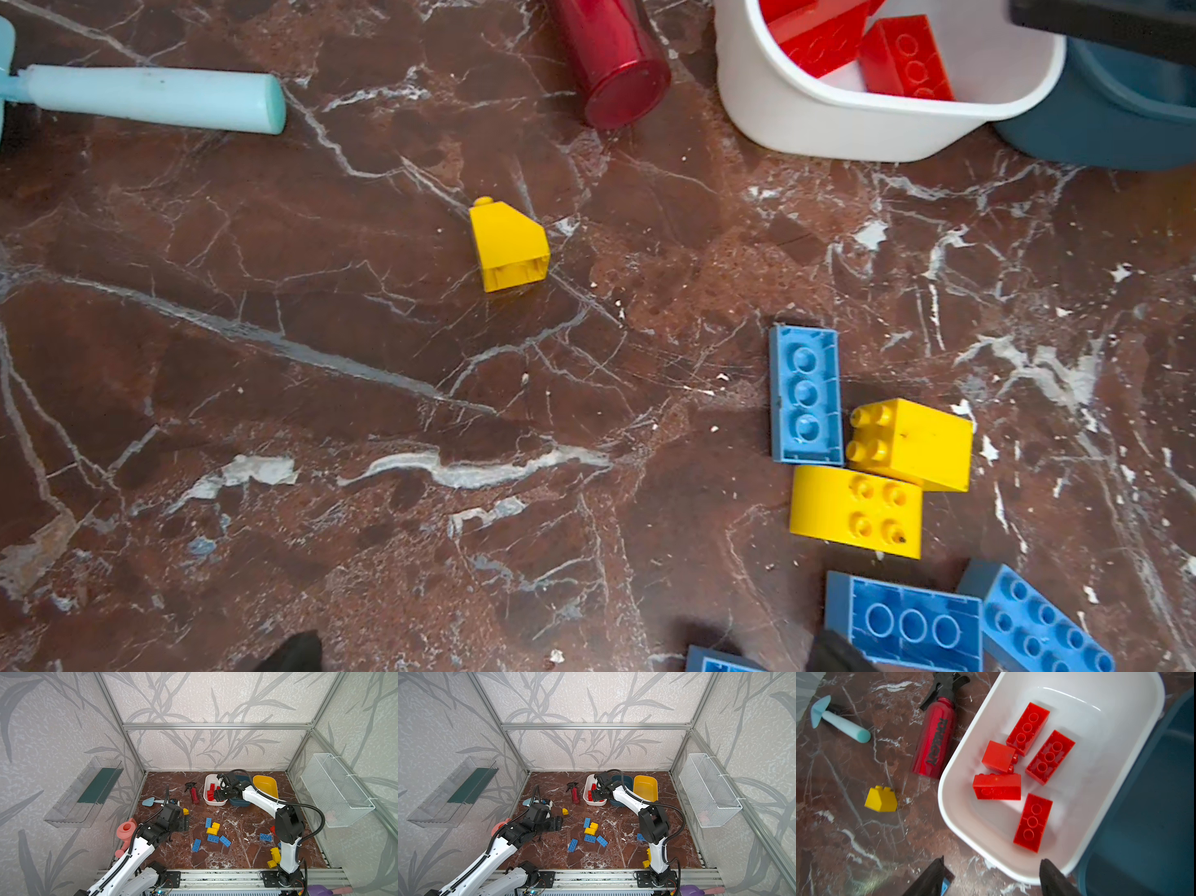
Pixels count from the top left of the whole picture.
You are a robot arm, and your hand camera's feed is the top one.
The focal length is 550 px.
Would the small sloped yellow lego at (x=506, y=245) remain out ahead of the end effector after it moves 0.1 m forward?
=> yep
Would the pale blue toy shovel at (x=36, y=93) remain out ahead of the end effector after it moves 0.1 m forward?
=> yep
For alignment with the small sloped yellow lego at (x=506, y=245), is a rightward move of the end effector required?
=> nope
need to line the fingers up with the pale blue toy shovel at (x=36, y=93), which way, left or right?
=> left
